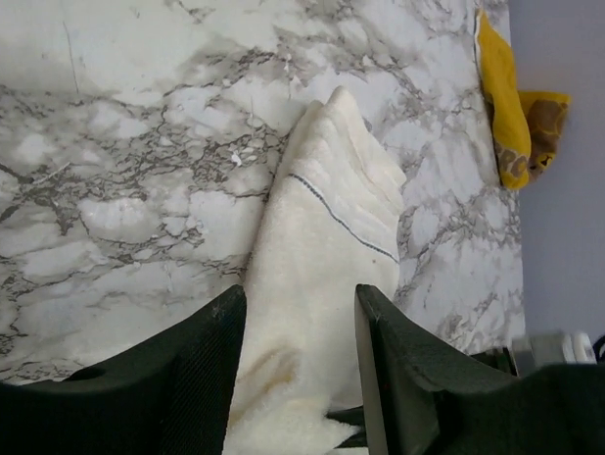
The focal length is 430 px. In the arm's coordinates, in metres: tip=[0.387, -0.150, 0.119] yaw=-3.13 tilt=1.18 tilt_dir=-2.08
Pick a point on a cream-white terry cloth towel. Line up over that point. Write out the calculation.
Cream-white terry cloth towel: pixel (326, 242)
Going straight down, the gripper lands at: (140, 284)
Offset right in the picture ≈ 0.131 m
Offset up in the picture ≈ 0.026 m
Picture right, in the arm's axes = (cos(yaw), sin(yaw)) = (cos(-3.13), sin(-3.13)) = (-1.000, -0.012)
Picture up, in the arm's axes = (-sin(yaw), cos(yaw)) = (0.012, -1.000)
Move = offset right * picture right + offset up * picture up = 0.131 * (-1.000, -0.012) + 0.026 * (0.012, -1.000) = (-0.131, -0.028) m
New position = tip + move = (0.387, -0.150) + (-0.131, -0.028) = (0.256, -0.178) m
Distance to move = sqrt((-0.131)^2 + (-0.028)^2) = 0.134 m
Lined up before moving (within 0.02 m)? 0.134 >= 0.02, so no
